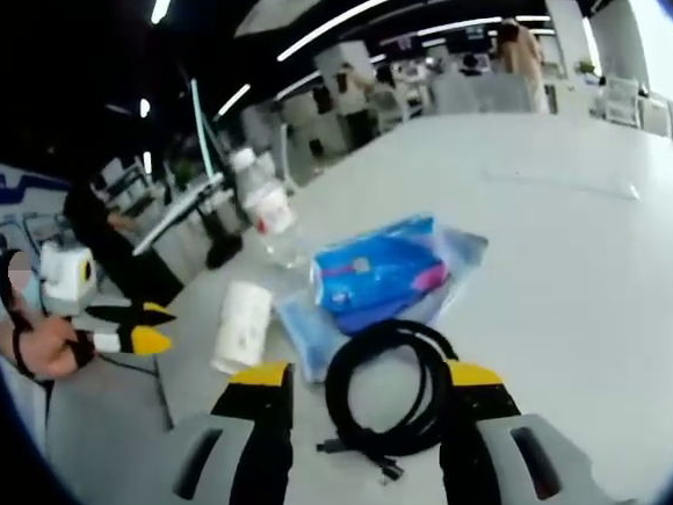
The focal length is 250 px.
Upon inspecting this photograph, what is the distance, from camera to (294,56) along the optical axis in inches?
123.58

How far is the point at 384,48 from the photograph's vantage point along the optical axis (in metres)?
2.547

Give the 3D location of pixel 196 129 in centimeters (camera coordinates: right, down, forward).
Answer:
(-31.3, -26.8, 43.0)

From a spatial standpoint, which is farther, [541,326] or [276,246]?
[276,246]

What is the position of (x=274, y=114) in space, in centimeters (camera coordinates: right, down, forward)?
(-116.1, -247.5, 385.2)

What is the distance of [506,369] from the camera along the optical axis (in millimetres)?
132

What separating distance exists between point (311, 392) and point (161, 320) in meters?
0.220

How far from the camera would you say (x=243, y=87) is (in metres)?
3.363

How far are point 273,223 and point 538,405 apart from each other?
0.330 m

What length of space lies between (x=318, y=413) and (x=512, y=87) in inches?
44.44

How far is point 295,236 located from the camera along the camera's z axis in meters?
0.335

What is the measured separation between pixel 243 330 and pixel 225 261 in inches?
11.69

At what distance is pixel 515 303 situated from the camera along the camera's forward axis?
167 millimetres

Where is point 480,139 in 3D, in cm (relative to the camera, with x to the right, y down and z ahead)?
(35.0, -28.2, 48.7)

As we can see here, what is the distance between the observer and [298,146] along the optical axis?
395.9 centimetres

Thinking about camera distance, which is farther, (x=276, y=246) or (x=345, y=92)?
(x=345, y=92)

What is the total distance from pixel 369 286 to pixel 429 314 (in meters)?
0.066

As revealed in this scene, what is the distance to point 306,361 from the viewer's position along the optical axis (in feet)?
0.645

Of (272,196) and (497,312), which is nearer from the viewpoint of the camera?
(497,312)

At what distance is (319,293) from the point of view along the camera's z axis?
0.243 m

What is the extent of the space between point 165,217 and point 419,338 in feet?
1.677

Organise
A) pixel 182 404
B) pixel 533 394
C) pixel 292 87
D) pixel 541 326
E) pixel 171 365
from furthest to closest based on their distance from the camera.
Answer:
1. pixel 292 87
2. pixel 171 365
3. pixel 182 404
4. pixel 541 326
5. pixel 533 394

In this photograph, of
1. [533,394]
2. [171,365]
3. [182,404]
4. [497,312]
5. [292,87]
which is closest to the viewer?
[533,394]
